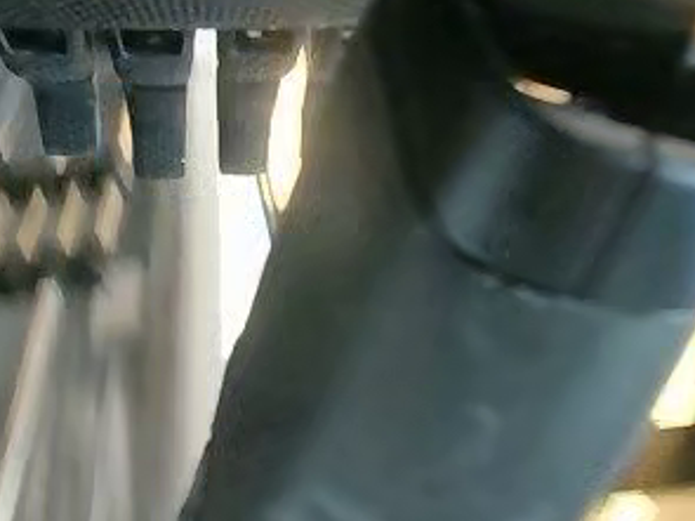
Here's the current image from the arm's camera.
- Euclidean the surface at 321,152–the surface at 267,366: 0.02 metres
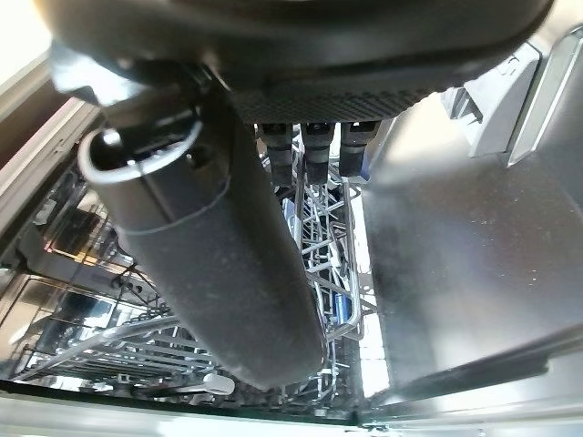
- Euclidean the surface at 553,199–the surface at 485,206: 0.06 metres
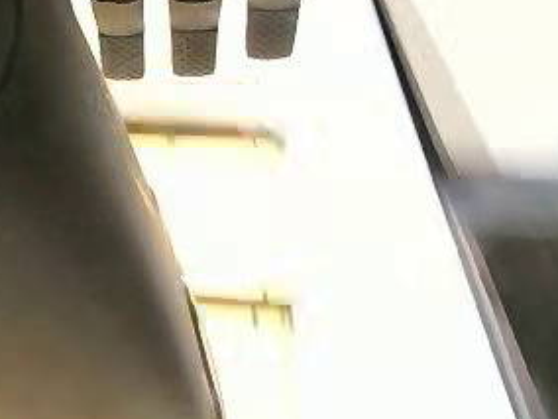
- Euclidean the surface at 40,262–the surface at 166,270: 0.02 metres
